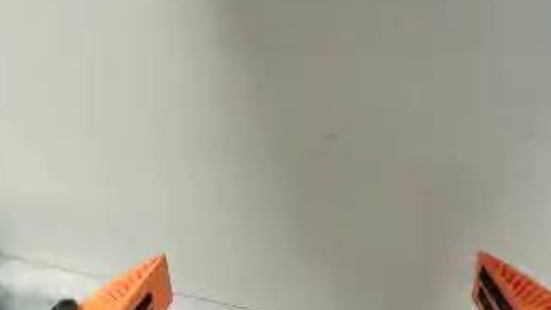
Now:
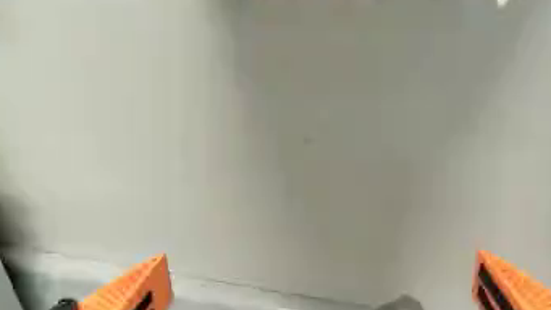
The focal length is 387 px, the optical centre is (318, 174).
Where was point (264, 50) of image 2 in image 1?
[268, 2]
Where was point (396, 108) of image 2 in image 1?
[466, 92]
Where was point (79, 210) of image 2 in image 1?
[39, 213]
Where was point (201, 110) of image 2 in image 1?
[180, 90]
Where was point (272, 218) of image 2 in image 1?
[280, 233]
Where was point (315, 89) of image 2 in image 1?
[345, 61]
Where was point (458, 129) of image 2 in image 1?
out of view
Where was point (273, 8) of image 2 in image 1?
out of view
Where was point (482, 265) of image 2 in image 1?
on the gripper
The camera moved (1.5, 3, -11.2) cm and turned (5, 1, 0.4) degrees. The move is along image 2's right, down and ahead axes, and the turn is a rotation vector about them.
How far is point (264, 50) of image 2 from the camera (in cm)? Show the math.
Match in image 1: (268, 2)
Lens distortion: small
Without the rotation = (268, 2) rotated by (-5, -1, -0.4) degrees = (262, 41)
Shift in y = 41 - 50 = -9 px, too small to triangulate
Depth ≈ 35.6 cm
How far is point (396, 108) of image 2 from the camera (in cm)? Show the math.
Match in image 1: (466, 92)
Lens distortion: small
Without the rotation = (466, 92) rotated by (-5, -1, -0.4) degrees = (456, 126)
Shift in x = 456 - 396 = 60 px
Pixels from centre = 456 - 318 = 138 px
Depth = (focal length · move right - pixels from centre · move ahead) / shift = (387 · 1.5 - 138 · (-11.2)) / 60 = (580.5 - (-1545.6)) / 60 = 2126.1 / 60 = 35.4 cm
